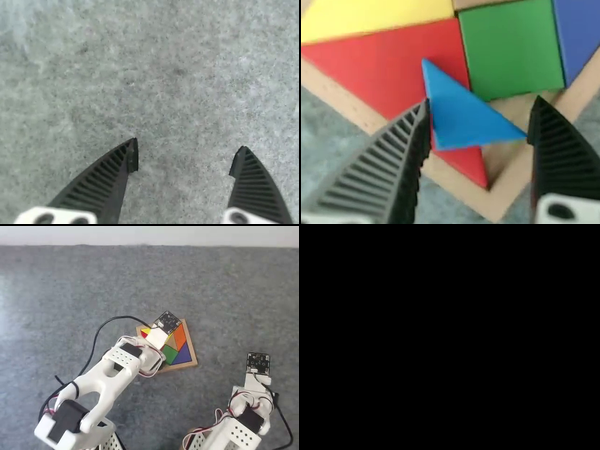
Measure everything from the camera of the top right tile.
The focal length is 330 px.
1. Where along the depth axis is the light blue triangle near x=461, y=119, counting from the camera? [centimetres] A rough figure will do.
12 centimetres
2. Does the green square near x=511, y=46 fit in 2 centimetres of space side to side?
nope
3. How long would a straight line from the red triangle near x=382, y=68 to the green square near x=511, y=46 be? [centimetres] A rough figure will do.
5 centimetres
